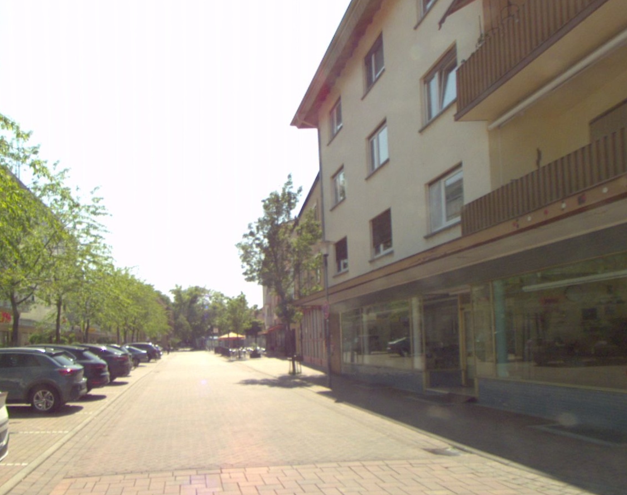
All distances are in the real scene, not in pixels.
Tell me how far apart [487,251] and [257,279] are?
15.6 metres

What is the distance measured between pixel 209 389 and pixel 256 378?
5040 mm

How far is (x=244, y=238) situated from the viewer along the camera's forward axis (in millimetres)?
24236

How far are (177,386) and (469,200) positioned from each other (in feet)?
38.5

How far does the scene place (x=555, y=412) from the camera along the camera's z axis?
965 centimetres

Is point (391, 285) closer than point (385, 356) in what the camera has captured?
Yes

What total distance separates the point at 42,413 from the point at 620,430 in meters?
11.0

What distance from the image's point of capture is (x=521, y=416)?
10.4 metres

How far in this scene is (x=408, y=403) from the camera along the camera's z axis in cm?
1276

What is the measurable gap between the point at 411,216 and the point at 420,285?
6.60 ft

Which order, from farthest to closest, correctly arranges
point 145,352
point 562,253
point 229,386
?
point 145,352 > point 229,386 > point 562,253

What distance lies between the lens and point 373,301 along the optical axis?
18.0 meters

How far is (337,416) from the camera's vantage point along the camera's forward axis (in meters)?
11.1

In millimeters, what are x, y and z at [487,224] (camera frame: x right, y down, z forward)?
(3172, -347, 10819)

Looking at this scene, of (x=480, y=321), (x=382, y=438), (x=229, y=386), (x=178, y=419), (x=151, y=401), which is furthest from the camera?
(x=229, y=386)

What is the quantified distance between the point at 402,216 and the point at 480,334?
13.0 ft

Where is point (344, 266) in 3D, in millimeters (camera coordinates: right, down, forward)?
(1266, 993, 24837)

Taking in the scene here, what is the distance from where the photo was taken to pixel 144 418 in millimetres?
10987

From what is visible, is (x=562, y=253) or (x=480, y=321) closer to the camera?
(x=562, y=253)

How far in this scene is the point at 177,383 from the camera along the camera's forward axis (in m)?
19.4

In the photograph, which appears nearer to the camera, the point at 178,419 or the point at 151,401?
the point at 178,419

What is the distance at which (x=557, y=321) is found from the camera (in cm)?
1505

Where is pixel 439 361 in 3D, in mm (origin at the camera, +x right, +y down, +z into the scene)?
(3713, 3552, 16307)
